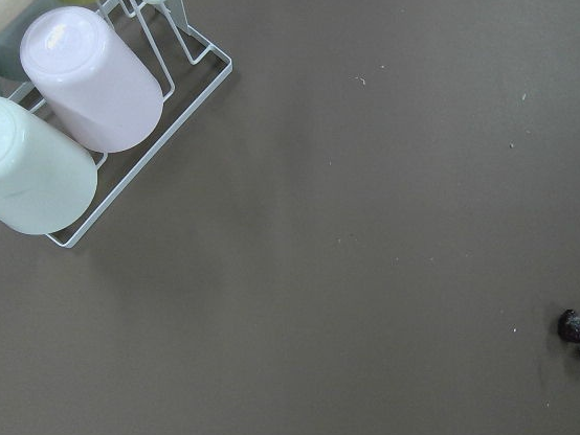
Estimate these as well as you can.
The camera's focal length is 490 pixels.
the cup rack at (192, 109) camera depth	45.7 cm
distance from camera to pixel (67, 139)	33.1 cm
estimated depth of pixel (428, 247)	45.1 cm
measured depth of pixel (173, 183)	44.4 cm
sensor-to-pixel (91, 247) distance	42.7 cm
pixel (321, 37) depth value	48.3 cm
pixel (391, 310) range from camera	43.7 cm
